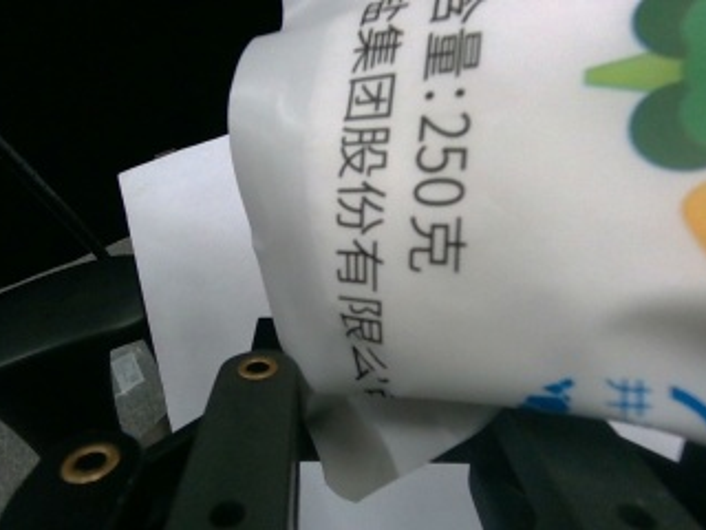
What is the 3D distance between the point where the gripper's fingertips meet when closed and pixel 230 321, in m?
0.153

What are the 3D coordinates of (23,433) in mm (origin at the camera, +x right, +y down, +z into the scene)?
(-277, 142, 381)

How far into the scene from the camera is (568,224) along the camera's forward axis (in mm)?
53

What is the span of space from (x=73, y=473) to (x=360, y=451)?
0.043 metres

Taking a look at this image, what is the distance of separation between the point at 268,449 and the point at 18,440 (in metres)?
1.300

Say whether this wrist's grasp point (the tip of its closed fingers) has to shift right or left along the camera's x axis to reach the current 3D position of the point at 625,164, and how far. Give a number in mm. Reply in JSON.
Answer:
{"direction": "right", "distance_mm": 27}

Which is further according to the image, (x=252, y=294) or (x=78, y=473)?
(x=252, y=294)

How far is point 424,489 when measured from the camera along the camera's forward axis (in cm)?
17.2

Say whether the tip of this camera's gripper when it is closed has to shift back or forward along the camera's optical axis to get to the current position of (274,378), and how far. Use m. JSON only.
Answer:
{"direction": "back", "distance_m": 0.039}

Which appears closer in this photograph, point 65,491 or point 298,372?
point 65,491

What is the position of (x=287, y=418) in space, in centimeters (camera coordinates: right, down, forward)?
(-0.9, 2.1, 6.6)

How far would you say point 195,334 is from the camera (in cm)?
24.6

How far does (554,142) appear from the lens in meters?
0.053

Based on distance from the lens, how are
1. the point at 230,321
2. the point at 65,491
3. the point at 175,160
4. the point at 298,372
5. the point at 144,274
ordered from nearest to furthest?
the point at 65,491
the point at 298,372
the point at 230,321
the point at 144,274
the point at 175,160

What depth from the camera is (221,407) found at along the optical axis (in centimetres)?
6.7

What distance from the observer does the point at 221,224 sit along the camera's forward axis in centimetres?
31.1

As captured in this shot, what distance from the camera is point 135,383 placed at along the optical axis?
1.070 m

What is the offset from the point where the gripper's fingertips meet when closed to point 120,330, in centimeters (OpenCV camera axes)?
(-16.1, 3.8, 20.6)

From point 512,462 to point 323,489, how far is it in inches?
5.03

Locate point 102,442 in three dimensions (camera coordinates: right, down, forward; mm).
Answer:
(-33, 24, 61)

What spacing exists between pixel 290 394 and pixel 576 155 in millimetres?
49

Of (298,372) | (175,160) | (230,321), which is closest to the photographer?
(298,372)

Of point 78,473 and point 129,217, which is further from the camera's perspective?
point 129,217

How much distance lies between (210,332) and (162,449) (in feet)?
0.606

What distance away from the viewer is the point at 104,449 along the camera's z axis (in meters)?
0.060

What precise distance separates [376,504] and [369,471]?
0.103m

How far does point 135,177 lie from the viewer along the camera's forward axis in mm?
374
